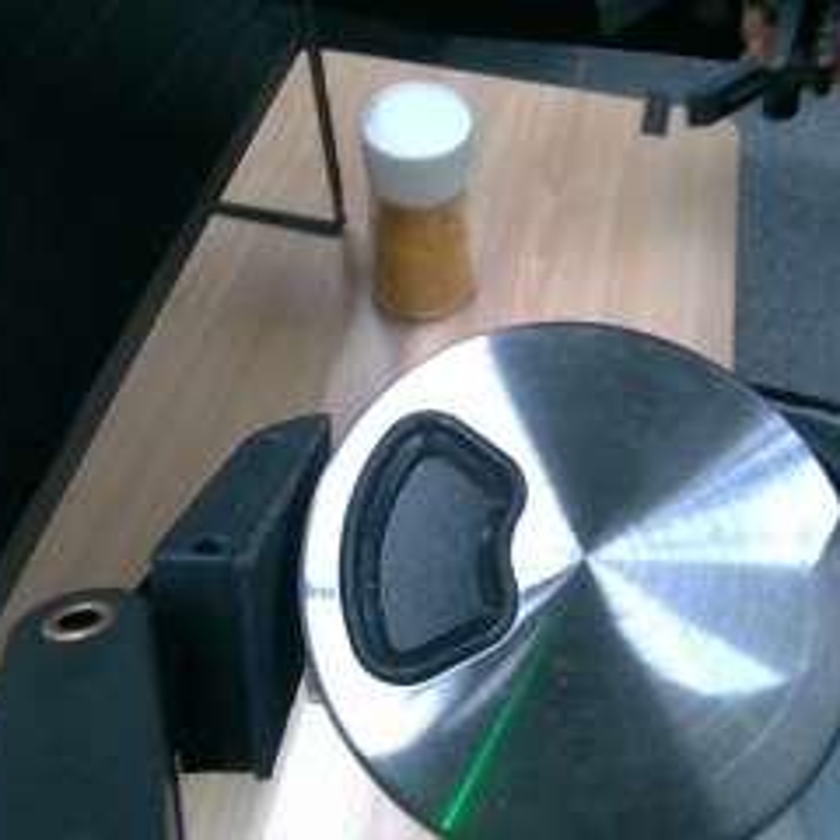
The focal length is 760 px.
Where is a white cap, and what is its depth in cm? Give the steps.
Position in the image: (414, 113)
Opposite edges: (416, 82), (416, 204)
Apparent size = 204 - 82 = 122 px
True size: about 6.8 cm
Depth = focal length * true size / apparent size = 760 * 6.8 / 122 = 42.4 cm
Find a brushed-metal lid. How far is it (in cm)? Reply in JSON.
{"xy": [579, 586], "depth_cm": 7.4}
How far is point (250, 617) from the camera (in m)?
0.069
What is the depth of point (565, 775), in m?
0.068
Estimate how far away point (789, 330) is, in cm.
125.9
